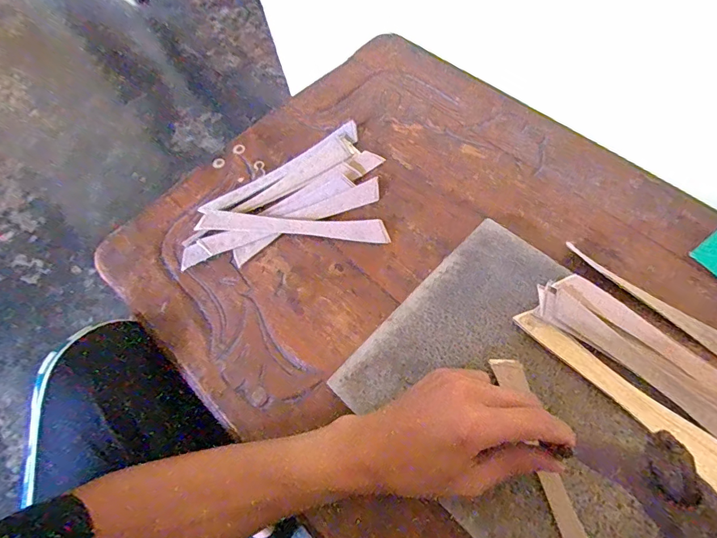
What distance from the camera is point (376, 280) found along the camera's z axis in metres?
0.404

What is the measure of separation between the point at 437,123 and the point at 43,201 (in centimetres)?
98.6

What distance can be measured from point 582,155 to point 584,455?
11.95 inches

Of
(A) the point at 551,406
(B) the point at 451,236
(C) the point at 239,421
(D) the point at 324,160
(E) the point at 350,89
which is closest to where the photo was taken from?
(A) the point at 551,406

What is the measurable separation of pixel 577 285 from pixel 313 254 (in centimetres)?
23.9

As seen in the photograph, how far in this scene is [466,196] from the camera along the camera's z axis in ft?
1.427

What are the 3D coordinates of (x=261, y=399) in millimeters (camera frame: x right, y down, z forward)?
(-82, 111, 372)

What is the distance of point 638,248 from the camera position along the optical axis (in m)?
0.393

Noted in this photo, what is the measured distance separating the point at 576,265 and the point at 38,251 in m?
1.083

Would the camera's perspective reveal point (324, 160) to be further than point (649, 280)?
Yes

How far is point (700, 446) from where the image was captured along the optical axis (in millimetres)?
297

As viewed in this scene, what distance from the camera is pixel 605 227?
40.8 centimetres

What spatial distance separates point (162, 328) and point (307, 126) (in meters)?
0.267

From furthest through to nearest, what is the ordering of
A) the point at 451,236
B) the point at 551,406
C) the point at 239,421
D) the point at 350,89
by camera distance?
the point at 350,89, the point at 451,236, the point at 239,421, the point at 551,406

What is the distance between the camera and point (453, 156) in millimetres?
461

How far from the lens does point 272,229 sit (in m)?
0.435

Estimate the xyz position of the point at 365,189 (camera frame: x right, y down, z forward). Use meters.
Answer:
(0.007, -0.081, 0.445)

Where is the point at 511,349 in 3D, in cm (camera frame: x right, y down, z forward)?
(12.6, 6.5, 34.8)

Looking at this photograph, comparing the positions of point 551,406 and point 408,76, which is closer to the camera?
point 551,406

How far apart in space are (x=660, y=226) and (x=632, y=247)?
0.127 feet

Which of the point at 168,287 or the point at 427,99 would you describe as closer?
the point at 168,287

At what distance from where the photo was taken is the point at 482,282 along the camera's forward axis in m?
0.378

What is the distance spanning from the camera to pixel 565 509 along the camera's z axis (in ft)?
0.963
